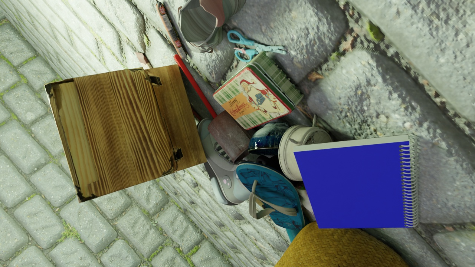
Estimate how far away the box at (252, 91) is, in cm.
66.5
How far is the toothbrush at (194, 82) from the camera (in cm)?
90.1
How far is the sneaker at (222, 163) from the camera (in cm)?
90.3
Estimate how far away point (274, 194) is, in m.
0.73
